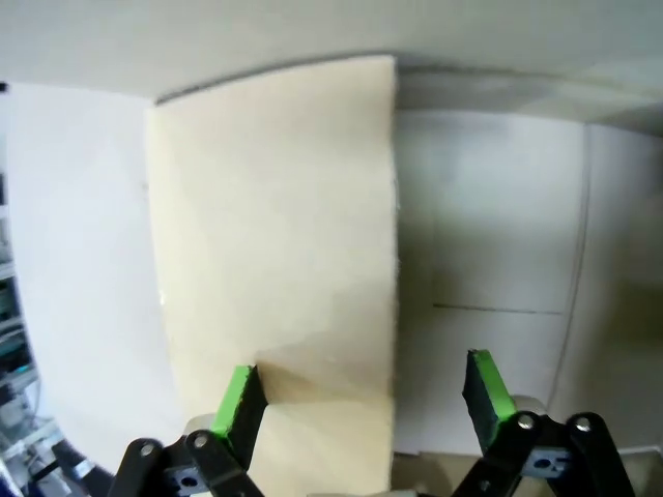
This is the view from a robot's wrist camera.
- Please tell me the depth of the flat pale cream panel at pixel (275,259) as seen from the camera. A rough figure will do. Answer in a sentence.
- The distance from the camera to the flat pale cream panel at pixel (275,259) is 15 cm.
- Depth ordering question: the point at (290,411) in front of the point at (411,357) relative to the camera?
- yep
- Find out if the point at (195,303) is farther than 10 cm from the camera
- yep
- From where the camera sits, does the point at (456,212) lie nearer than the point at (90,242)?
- yep
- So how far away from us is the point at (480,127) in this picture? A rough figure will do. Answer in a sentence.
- Seen from the camera, the point at (480,127) lies at a depth of 20 cm.
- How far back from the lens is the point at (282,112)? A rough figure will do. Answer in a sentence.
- The point at (282,112) is at a depth of 14 cm.
